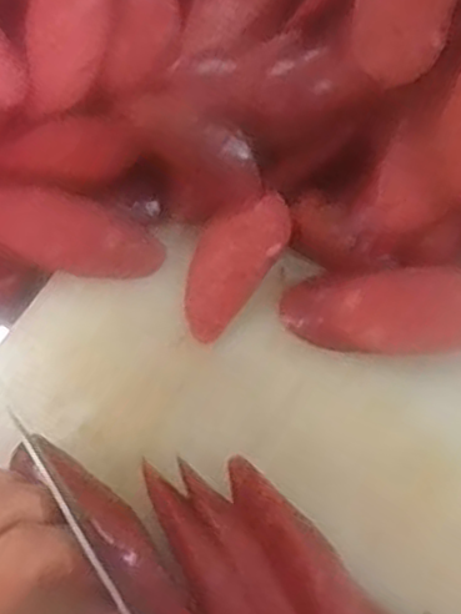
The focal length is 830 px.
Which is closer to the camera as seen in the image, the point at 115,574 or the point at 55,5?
the point at 115,574

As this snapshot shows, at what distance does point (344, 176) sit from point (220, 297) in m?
0.082

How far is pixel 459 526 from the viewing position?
0.345 metres

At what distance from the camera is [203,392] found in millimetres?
371

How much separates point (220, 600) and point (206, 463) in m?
0.064

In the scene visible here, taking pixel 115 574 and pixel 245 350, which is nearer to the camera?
pixel 115 574

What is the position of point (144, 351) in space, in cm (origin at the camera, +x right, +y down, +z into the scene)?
(-4.0, 2.1, 38.3)

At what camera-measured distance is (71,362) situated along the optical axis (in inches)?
15.19

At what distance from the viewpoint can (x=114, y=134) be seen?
14.65 inches

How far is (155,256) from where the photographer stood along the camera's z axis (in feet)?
1.297

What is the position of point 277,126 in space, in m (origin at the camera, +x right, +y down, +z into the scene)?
(0.021, -0.079, 0.362)

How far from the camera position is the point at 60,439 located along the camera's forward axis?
0.369m

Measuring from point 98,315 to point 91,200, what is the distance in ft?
0.178

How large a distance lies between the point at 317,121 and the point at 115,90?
0.309ft

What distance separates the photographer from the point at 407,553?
34.5cm

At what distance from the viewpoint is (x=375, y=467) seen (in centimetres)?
35.7

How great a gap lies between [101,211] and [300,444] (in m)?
0.143

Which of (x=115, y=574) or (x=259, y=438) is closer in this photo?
(x=115, y=574)

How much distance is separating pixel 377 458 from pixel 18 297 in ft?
0.626

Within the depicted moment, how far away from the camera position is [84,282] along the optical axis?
0.399 meters

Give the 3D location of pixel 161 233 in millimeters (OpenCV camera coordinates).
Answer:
(-33, -35, 399)
